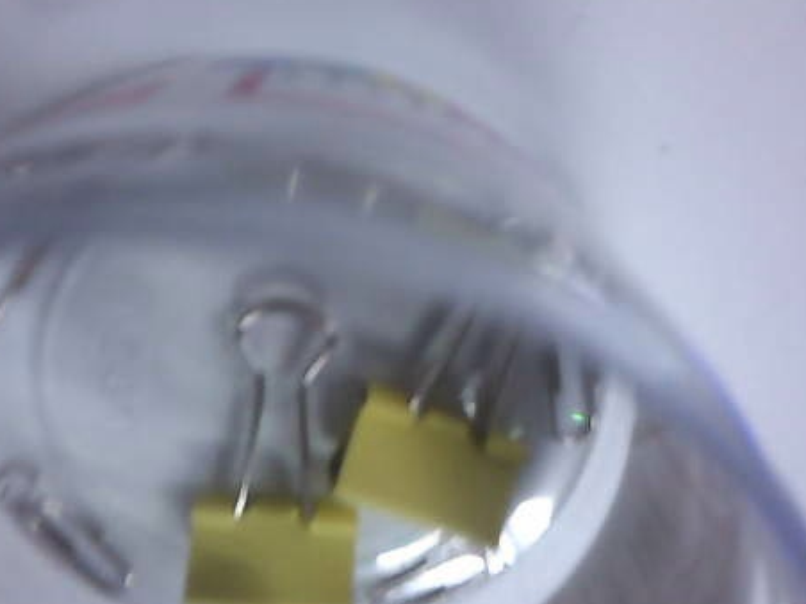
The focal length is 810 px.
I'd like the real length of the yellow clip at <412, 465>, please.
It's 0.9 inches long.
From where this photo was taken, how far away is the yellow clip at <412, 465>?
The camera is 4.4 inches from the yellow clip at <412, 465>.
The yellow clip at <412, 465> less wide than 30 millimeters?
Yes.
